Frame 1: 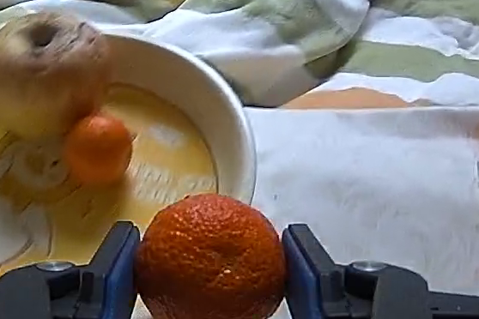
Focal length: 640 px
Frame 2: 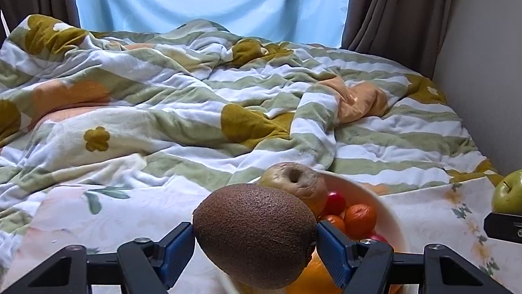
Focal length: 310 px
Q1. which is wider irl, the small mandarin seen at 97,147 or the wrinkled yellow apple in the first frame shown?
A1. The wrinkled yellow apple

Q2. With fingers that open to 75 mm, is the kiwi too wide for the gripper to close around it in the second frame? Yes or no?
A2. No

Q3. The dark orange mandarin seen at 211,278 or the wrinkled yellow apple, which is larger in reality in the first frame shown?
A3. The wrinkled yellow apple

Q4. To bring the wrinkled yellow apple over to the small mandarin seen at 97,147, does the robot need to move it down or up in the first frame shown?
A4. Down

